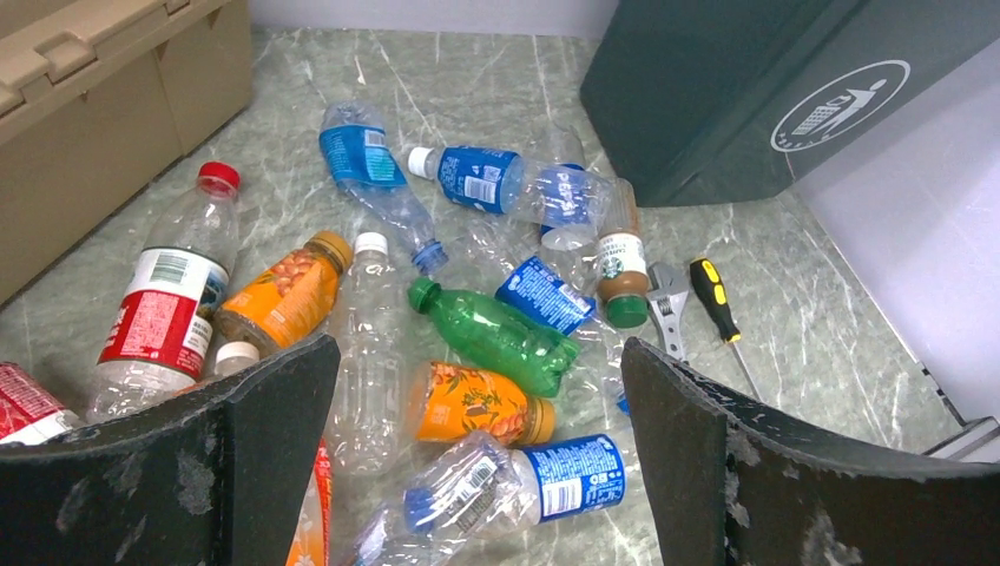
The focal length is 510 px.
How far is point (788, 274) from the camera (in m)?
0.668
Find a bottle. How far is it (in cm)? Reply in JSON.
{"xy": [151, 359], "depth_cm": 33.9}
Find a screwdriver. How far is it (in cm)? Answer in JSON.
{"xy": [706, 280], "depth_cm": 58.0}
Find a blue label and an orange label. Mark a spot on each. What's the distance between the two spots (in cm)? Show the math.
Blue label: at (578, 465), depth ≈ 39.5 cm
Orange label: at (477, 401), depth ≈ 38.9 cm
Gap across the image ≈ 9.4 cm
Depth gap = 39.5 − 38.9 = 0.6 cm
Total distance = √(gap across the image² + depth gap²) = √(9.4² + 0.6²) = 9.4 cm
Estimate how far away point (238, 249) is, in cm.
45.6
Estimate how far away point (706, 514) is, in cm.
8.9
